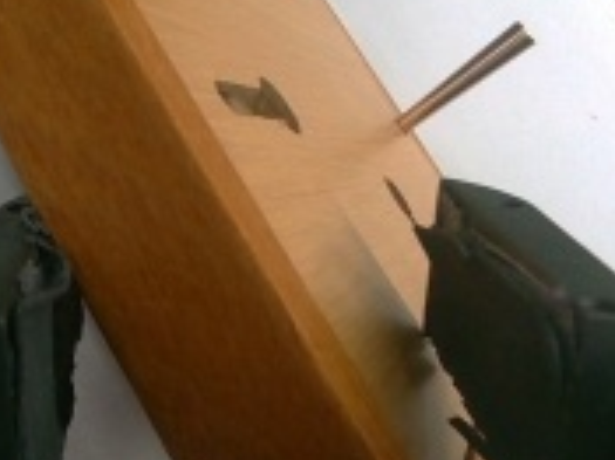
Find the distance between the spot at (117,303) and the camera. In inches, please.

3.0 in

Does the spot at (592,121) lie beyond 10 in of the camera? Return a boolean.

True

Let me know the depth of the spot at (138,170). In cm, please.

7.4 cm

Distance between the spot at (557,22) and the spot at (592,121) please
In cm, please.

6.3 cm

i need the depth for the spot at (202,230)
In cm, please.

7.3 cm

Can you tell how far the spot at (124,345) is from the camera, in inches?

3.0 in

